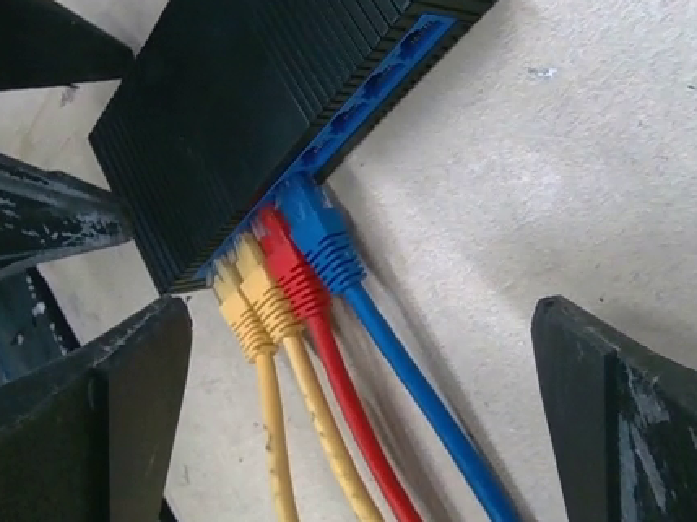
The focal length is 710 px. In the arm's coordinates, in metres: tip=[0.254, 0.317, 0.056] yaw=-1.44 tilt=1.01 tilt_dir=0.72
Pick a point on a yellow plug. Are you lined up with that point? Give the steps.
Yellow plug: pixel (257, 347)
Where the gripper would land if lowered vertically: (479, 332)
Gap right in the picture ≈ -0.069 m
Gap up in the picture ≈ -0.010 m
Picture right, in the arm's axes = (cos(yaw), sin(yaw)) = (cos(-1.44), sin(-1.44)) = (0.130, -0.991)
Picture up, in the arm's axes = (-sin(yaw), cos(yaw)) = (0.991, 0.130)
Move = gap right × picture right + gap up × picture up = -0.069 × (0.130, -0.991) + (-0.010) × (0.991, 0.130) = (-0.019, 0.067) m
New position = tip + move = (0.254, 0.317) + (-0.019, 0.067) = (0.235, 0.384) m
Distance to move = √((-0.019)² + 0.067²) = 0.070 m
Lined up (within 0.02 m)? 0.070 ≥ 0.02, so no
